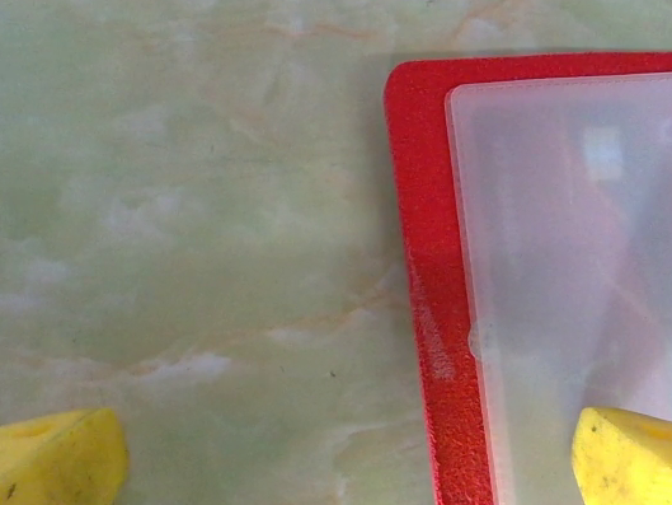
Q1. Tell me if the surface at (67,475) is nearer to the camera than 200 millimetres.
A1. yes

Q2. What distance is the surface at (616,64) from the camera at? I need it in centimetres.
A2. I'd say 10.8 centimetres.

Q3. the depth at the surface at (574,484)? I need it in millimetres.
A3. The depth is 103 millimetres.

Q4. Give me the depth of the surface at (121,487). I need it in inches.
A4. 3.7 inches from the camera.

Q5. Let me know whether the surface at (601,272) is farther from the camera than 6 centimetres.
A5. yes

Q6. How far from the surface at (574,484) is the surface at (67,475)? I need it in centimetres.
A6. About 9.6 centimetres apart.

